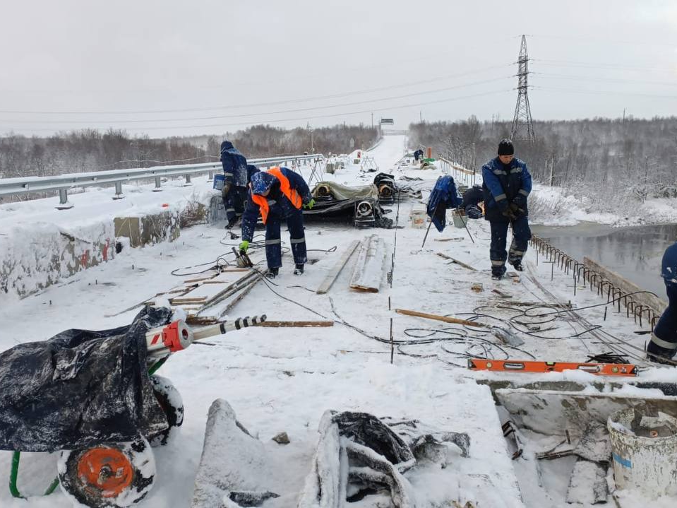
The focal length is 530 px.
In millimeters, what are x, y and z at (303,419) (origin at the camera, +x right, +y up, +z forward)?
(-226, -1054, 3385)

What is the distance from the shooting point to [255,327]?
5.51 m

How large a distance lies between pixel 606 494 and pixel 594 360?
152 centimetres

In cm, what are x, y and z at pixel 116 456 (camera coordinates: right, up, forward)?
(-100, -91, 237)

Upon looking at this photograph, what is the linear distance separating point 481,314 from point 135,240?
5.78 metres

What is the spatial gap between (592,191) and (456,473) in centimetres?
3425

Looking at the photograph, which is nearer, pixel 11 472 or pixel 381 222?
pixel 11 472

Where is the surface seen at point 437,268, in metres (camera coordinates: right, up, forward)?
(1.58, -0.24, 8.51)

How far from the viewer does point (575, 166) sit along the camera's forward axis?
42290 mm

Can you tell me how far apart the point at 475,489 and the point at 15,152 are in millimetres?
41312

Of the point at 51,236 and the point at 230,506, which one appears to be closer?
the point at 230,506

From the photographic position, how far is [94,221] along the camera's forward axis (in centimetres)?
780

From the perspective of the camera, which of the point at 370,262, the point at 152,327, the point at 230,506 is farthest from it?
the point at 370,262

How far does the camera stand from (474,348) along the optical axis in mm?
5132

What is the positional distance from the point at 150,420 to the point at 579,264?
7.74m

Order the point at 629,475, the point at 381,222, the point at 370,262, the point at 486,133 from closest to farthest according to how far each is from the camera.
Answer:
the point at 629,475
the point at 370,262
the point at 381,222
the point at 486,133

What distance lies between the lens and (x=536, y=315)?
20.4 feet

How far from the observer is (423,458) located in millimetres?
2879

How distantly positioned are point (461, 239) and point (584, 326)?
496 cm

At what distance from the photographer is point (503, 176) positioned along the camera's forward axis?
7.61 m

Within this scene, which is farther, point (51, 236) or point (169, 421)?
point (51, 236)

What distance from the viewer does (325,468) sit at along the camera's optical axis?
2357 millimetres

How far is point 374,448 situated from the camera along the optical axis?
2.86m
